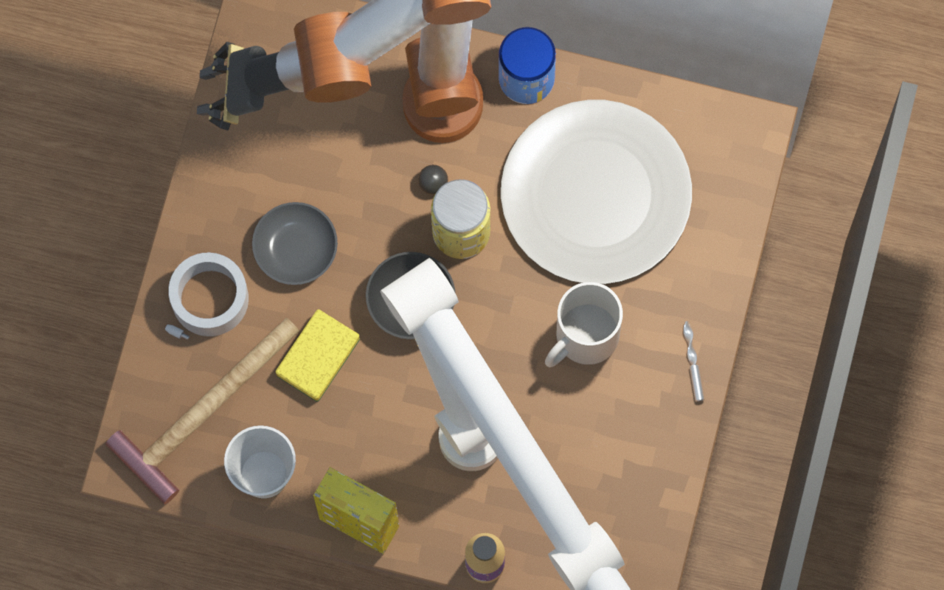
Say the depth of the plug at 176,332.
Approximately 4.84m.

How far is the bowl at 294,243 from where the picture was taken?
4.88m from the camera.

How far away from the viewer does the ball at 432,178 sit?
The camera is 4.86m from the ball at 432,178.

What's the camera depth reading for the spot at 915,585?
Roughly 5.41m.

